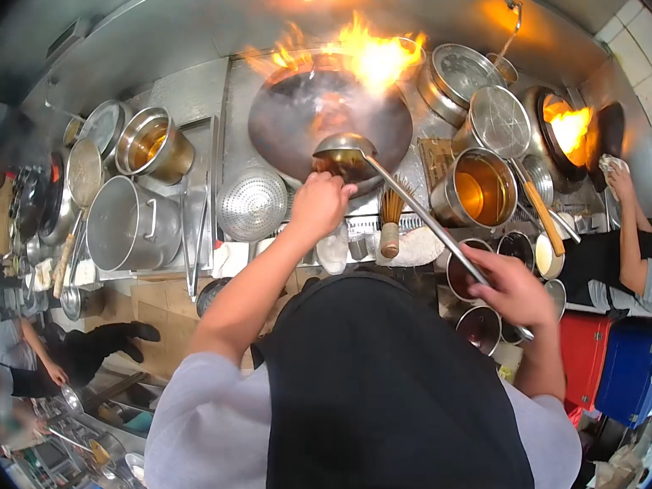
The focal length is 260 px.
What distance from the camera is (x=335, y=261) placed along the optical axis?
68.9 centimetres

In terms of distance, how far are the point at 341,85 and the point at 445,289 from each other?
730mm

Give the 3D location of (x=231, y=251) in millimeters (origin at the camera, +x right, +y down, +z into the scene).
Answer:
(-283, 22, 743)

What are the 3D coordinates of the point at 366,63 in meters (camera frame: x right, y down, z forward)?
(0.122, -0.561, 0.657)

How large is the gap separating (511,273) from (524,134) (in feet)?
2.204

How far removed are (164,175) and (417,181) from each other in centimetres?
85.8

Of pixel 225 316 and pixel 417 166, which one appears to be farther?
pixel 417 166

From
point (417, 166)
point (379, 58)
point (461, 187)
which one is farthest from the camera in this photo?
point (417, 166)

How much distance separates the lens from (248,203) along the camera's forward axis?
832 mm

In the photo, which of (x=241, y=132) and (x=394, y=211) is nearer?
(x=394, y=211)

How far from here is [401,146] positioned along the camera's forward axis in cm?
62.6

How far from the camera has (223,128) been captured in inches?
33.16

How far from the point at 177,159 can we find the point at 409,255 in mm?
797

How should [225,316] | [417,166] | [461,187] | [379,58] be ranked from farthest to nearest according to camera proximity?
[417,166] > [461,187] > [379,58] > [225,316]

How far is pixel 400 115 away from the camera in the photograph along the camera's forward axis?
642 mm

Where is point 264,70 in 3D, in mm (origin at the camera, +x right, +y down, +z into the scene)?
(-201, -555, 679)

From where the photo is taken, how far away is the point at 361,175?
0.655m

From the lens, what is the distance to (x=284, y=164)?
2.059ft

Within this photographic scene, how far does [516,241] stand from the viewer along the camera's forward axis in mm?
706

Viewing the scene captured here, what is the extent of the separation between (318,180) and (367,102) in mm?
386

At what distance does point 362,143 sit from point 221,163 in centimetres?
54.7

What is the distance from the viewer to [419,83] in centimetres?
84.8
